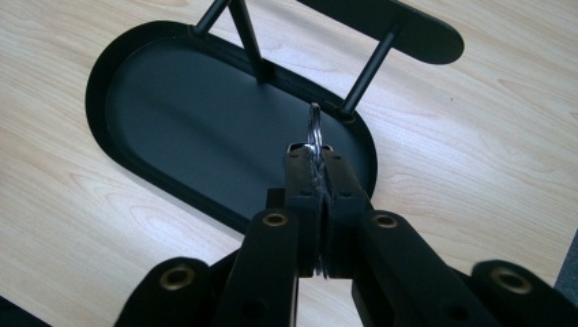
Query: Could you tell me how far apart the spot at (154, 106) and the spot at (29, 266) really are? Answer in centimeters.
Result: Around 20.9 cm, point to point.
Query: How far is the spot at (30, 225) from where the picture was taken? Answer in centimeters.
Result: It's 30.9 cm away.
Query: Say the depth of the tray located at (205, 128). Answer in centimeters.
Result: About 30.8 cm from the camera.
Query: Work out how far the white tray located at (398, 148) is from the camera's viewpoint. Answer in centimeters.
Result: The camera can't see the white tray from here.
